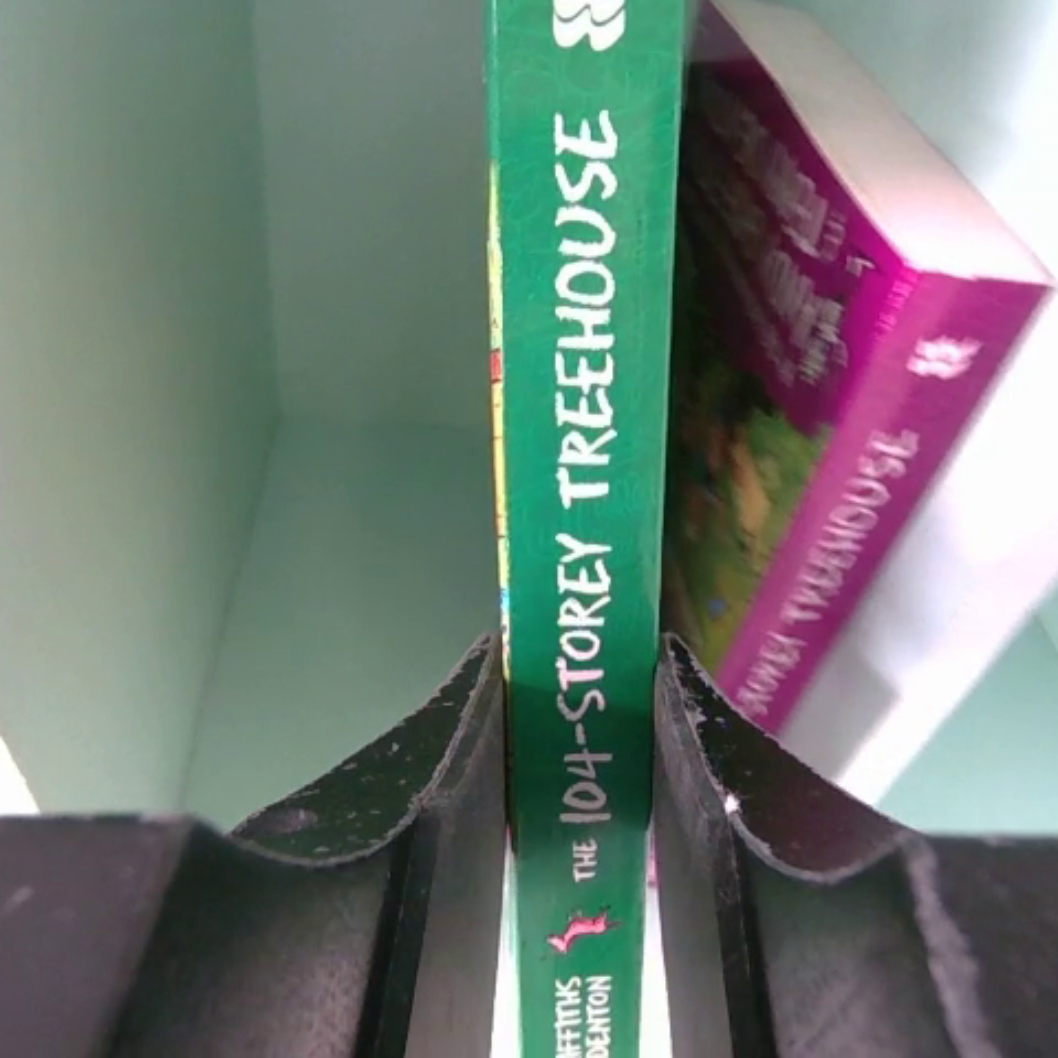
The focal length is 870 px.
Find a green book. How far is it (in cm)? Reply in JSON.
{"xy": [587, 397], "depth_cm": 10.4}
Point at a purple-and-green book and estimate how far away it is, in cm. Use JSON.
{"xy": [838, 419], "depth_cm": 13.2}
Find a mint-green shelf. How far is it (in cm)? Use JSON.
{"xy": [80, 397], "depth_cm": 15.5}
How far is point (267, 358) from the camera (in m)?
0.329
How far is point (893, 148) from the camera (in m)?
0.146
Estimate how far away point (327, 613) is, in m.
0.297
